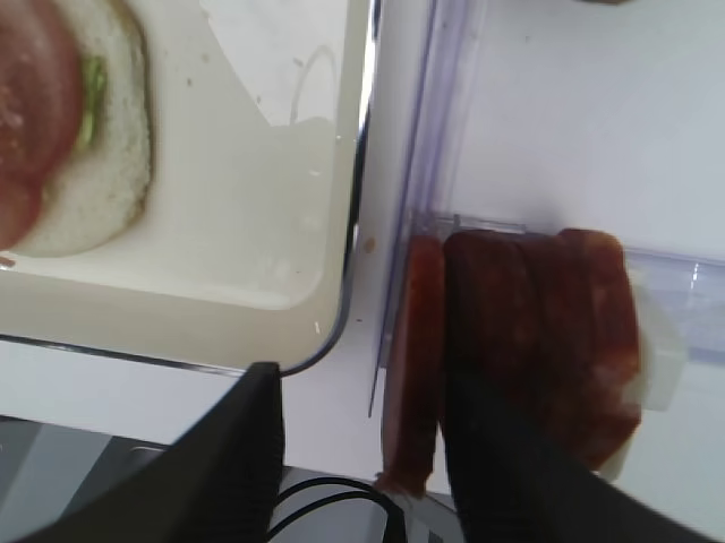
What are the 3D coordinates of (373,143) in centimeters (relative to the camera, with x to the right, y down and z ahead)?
(0.2, -3.3, 16.3)

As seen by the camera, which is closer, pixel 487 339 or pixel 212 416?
pixel 212 416

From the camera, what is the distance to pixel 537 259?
0.429 feet

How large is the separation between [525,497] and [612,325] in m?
0.06

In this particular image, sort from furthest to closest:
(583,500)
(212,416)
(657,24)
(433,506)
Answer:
1. (433,506)
2. (657,24)
3. (212,416)
4. (583,500)

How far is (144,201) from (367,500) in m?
0.32

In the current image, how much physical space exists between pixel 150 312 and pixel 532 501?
15.0 centimetres

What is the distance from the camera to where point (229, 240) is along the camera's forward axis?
179 mm

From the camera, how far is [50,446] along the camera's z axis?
44.9 centimetres

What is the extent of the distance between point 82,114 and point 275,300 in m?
0.08

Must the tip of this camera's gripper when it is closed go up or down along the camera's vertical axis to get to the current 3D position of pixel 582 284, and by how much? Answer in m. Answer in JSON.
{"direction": "up", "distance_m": 0.026}

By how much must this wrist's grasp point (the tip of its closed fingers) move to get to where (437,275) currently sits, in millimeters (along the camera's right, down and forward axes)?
(17, -28, 7)

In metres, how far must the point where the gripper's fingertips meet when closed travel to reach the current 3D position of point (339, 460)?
0.11

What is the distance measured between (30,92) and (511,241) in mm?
126

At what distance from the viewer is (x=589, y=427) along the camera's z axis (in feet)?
0.39

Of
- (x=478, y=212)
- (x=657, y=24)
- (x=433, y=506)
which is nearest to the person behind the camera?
(x=657, y=24)

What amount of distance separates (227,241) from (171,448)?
0.335 feet

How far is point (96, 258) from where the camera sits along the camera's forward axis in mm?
186

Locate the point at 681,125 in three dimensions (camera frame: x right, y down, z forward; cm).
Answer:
(8.6, -3.5, 15.2)

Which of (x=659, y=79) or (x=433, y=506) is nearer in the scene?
(x=659, y=79)

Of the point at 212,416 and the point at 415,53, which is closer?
the point at 212,416

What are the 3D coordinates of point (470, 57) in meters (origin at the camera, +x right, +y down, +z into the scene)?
(0.028, -0.053, 0.150)

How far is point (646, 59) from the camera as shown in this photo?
14.6cm

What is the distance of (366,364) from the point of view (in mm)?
196

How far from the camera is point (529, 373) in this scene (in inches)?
4.85

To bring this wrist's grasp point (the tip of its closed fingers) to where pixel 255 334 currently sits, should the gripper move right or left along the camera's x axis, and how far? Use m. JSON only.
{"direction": "left", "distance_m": 0.036}

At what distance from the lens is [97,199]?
0.16 m
